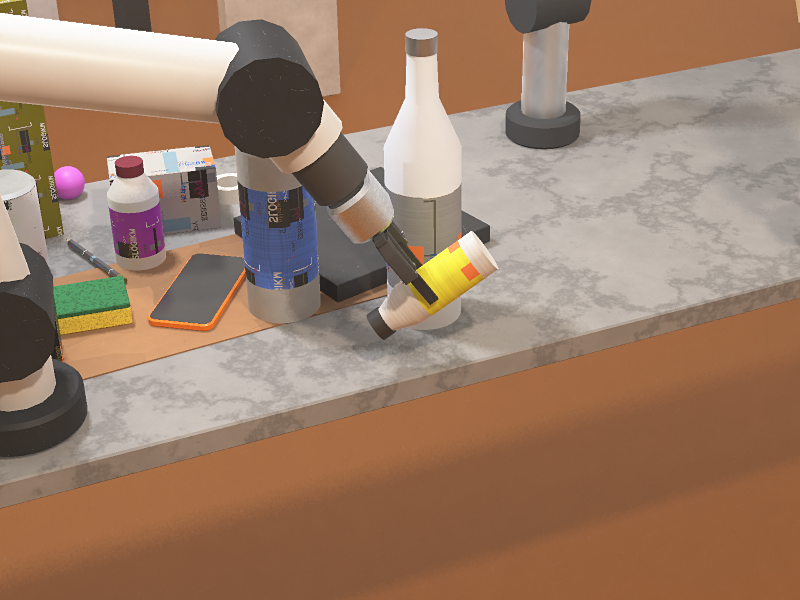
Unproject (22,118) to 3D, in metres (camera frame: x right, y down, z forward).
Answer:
(-0.414, -0.199, 1.504)

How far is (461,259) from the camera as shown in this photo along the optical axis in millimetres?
1275

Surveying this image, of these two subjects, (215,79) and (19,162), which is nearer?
(215,79)

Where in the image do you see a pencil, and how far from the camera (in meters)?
(94, 259), 1.519 meters

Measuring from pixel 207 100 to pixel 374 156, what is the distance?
63.2 cm

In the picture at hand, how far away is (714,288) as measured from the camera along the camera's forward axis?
145.9 centimetres

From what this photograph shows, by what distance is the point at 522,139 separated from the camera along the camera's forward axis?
1.77 meters

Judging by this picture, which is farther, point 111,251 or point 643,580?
point 643,580

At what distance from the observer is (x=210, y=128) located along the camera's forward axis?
133.66 inches

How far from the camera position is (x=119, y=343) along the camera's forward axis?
1.38 metres

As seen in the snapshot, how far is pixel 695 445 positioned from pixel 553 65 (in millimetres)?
796

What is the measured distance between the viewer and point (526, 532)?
206.7cm

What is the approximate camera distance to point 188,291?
1.45 m

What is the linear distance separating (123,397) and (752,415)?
1330mm

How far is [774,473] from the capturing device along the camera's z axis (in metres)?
2.18

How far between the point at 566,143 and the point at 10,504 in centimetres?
88.1

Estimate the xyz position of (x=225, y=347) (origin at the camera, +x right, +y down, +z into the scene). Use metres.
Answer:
(-0.175, 0.048, 1.376)
